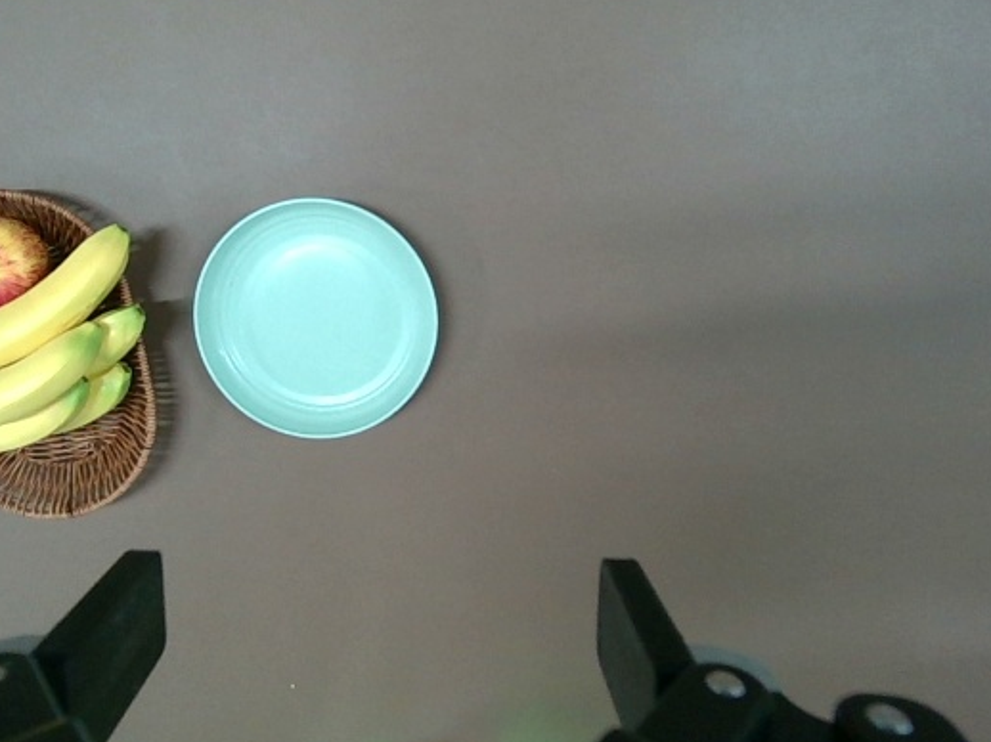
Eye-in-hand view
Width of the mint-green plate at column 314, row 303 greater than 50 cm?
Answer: No
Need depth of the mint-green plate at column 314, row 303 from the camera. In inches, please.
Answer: ~24.3 in
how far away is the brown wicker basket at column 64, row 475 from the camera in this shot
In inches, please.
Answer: ~25.4 in
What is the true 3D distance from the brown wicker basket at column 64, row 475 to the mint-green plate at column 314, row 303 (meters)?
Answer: ~0.272 m
